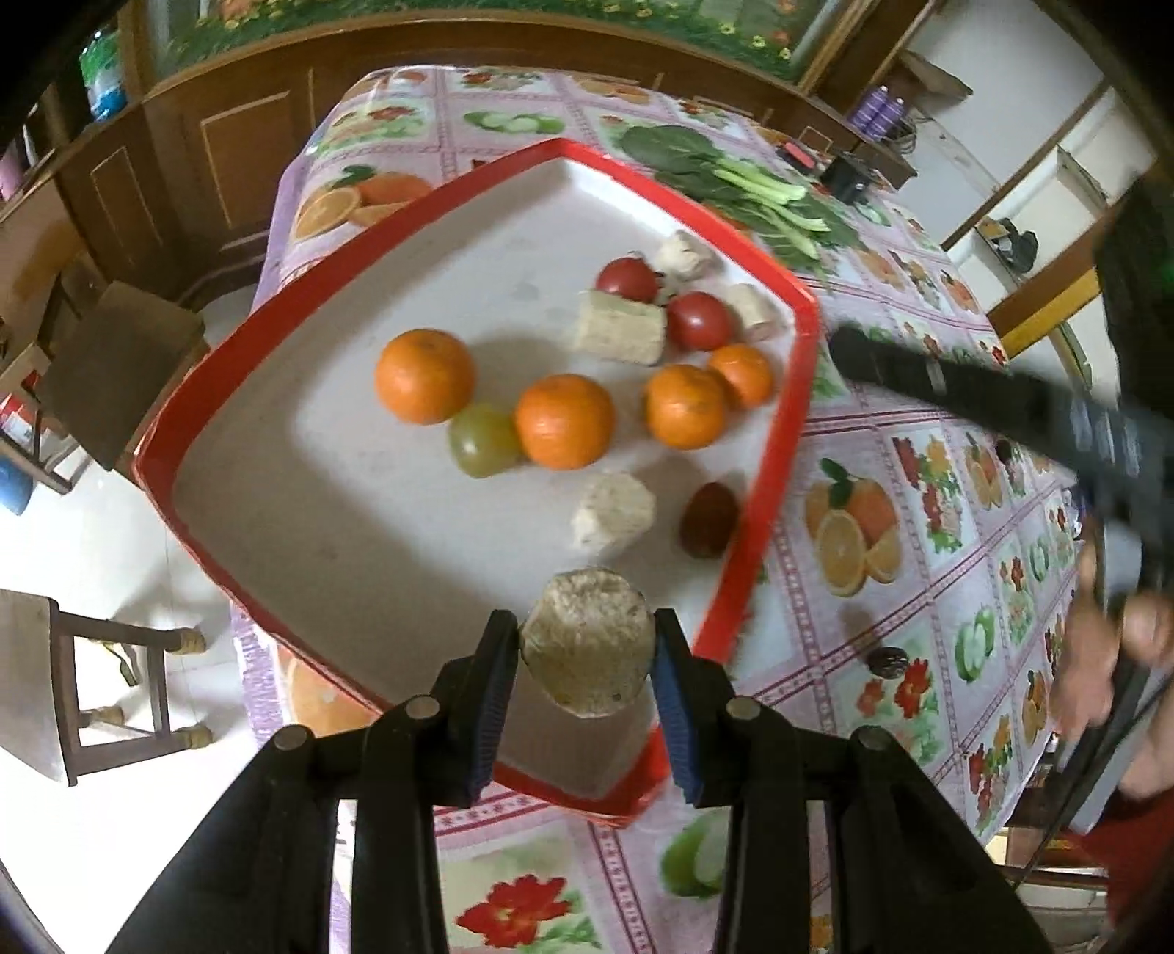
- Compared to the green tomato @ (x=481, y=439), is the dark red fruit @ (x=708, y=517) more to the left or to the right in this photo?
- Right
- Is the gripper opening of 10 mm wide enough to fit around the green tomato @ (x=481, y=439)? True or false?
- False
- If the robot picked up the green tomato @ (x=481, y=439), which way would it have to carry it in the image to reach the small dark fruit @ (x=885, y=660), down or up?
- Down
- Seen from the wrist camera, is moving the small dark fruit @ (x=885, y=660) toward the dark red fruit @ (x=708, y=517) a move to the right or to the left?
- Left
